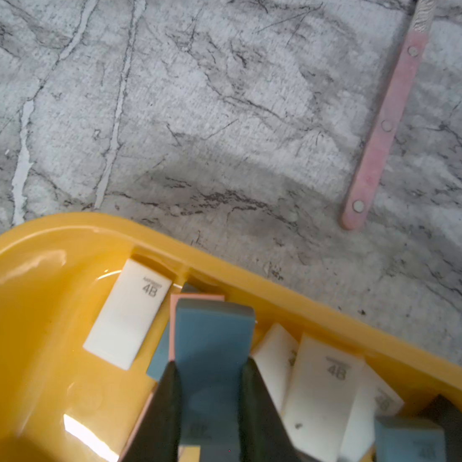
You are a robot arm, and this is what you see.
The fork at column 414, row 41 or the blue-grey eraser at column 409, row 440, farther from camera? That's the fork.
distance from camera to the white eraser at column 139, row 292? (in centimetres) Around 13.7 centimetres.
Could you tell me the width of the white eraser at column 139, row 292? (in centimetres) I'd estimate 2.5 centimetres.
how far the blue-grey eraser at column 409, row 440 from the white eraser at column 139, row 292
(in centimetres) 12.9 centimetres or so.
